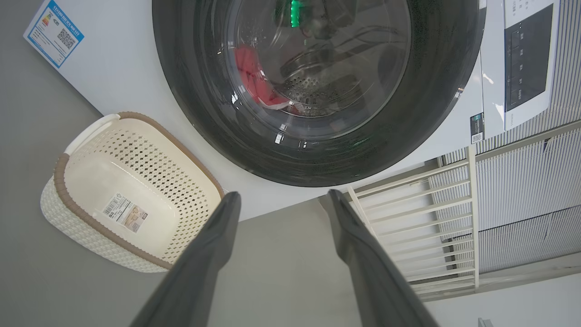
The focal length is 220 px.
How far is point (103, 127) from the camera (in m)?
0.349
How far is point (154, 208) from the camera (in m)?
0.528
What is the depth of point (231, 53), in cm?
40.3
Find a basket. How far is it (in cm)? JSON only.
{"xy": [132, 195], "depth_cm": 49.2}
